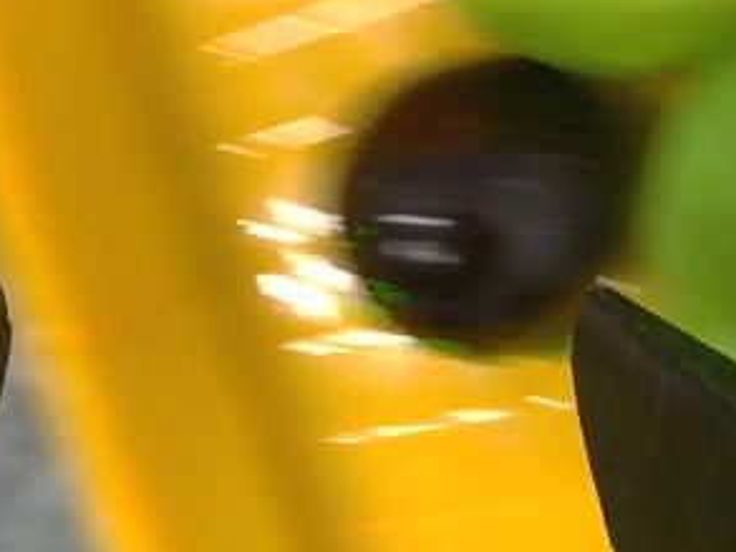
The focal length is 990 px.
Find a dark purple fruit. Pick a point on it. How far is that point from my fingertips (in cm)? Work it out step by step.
Where the fingertips would meet: pixel (281, 311), depth ≈ 14.9 cm
Dark purple fruit: pixel (485, 187), depth ≈ 19.1 cm
Ahead = object depth − fingertip depth = 19.1 − 14.9 = 4.2 cm
Right of the fingertips ≈ 3.8 cm
Down from the fingertips ≈ -1.9 cm
Distance = √(ahead² + right² + down²) = √(4.2² + 3.8² + (-1.9)²) = 6.0 cm
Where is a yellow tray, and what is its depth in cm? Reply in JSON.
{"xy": [351, 533], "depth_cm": 27.8}
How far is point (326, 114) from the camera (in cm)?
25.8
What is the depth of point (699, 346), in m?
0.12
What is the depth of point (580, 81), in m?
0.20
